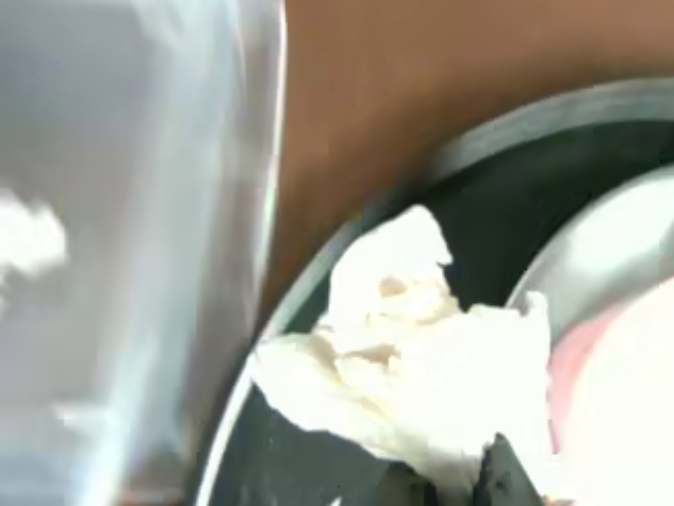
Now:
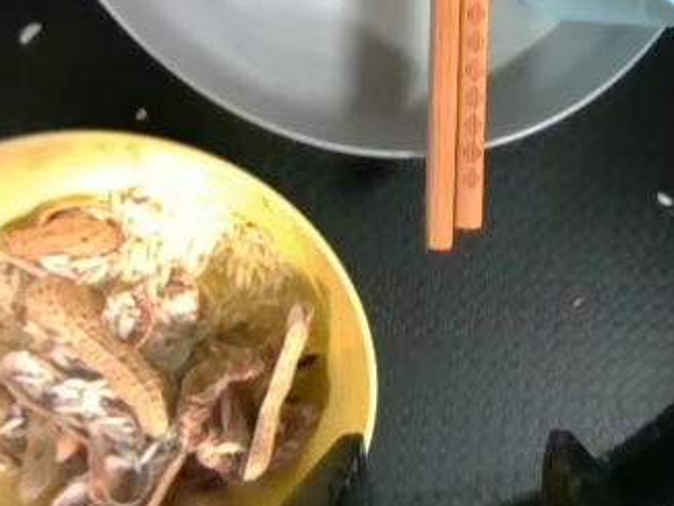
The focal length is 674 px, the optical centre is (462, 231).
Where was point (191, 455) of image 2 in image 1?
out of view
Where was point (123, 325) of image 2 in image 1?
out of view
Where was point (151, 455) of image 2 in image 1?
out of view
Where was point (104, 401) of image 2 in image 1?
out of view
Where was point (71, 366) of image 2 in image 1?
out of view
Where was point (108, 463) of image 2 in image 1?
out of view
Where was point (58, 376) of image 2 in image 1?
out of view
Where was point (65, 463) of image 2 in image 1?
out of view
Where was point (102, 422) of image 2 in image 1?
out of view
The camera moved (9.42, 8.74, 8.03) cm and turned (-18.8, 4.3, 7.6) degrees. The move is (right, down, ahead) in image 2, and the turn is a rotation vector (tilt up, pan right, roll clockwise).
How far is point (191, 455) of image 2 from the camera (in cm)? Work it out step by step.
Same point in image 1: out of view, so can't triangulate
Depth by eye ≈ 18.1 cm
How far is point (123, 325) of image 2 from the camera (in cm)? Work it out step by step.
Same point in image 1: out of view, so can't triangulate
Depth by eye ≈ 17.3 cm
